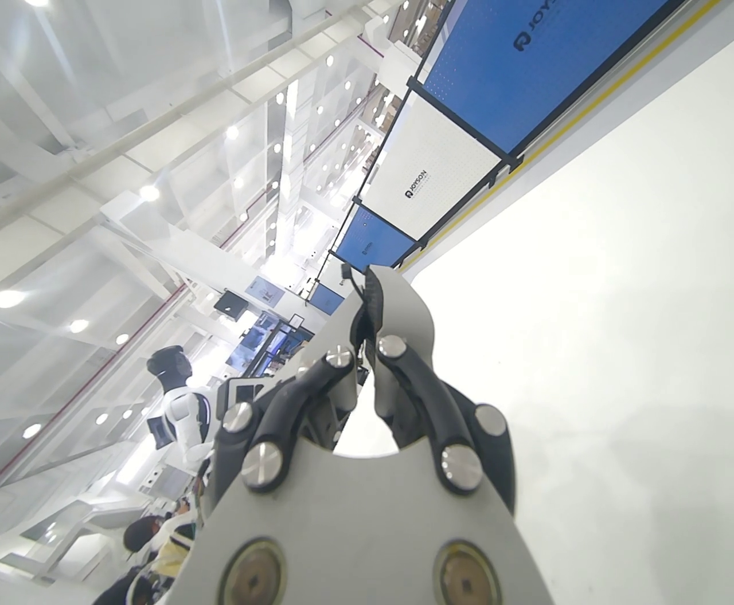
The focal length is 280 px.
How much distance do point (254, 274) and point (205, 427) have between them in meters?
4.462

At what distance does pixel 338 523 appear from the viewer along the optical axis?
0.059 metres

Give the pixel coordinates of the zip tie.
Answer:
[348,274]

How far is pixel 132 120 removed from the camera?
15.844 ft

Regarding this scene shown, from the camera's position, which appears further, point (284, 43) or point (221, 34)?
point (284, 43)

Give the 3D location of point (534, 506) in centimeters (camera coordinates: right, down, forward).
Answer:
(10.9, 14.8, 17.3)

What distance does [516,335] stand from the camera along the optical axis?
0.276m

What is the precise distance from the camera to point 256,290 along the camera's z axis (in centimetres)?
523.6

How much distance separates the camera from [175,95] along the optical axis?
5233 mm

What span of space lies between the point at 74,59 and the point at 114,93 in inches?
24.04

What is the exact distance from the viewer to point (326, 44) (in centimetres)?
677.9

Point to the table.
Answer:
(601, 285)

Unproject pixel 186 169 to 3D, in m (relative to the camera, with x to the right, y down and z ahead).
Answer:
(-4.054, -2.570, 5.545)

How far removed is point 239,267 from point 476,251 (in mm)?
5569

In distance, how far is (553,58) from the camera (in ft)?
5.312

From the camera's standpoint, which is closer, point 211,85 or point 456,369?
point 456,369

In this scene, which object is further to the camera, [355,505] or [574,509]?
[574,509]

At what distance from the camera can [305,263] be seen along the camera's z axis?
298.23 inches

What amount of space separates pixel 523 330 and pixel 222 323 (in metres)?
7.807
